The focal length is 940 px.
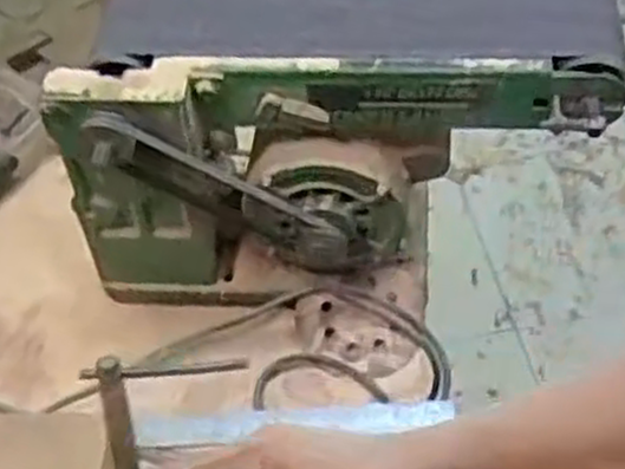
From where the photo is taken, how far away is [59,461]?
0.752 m

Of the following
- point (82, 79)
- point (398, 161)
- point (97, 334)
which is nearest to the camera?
point (82, 79)

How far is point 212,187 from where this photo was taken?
72.5cm

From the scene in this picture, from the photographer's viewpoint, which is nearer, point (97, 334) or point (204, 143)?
point (204, 143)

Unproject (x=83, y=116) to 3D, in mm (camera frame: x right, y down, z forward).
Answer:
(-163, -85, 677)

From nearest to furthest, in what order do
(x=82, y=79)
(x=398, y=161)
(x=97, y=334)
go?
(x=82, y=79) → (x=398, y=161) → (x=97, y=334)

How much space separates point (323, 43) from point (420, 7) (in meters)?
0.077

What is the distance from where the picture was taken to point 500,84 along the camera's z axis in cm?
67.2

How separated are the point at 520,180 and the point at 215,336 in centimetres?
114.2

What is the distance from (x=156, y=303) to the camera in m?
0.878

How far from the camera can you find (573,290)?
1.693 meters

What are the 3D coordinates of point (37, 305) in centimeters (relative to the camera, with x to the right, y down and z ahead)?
(-25.1, 6.5, 87.2)

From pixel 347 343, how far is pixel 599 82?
1.033 ft

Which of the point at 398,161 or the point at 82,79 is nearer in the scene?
the point at 82,79

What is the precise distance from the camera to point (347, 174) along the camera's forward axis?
741mm

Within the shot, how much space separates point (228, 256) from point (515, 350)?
0.900 m

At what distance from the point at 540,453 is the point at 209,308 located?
1.405ft

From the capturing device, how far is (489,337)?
64.10 inches

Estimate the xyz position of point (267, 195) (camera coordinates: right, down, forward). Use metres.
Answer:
(-0.034, -0.030, 0.730)

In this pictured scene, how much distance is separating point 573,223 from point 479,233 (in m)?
0.202

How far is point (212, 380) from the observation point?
82.1cm

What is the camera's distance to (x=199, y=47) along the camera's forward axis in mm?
702

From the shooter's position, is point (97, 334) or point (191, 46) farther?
point (97, 334)
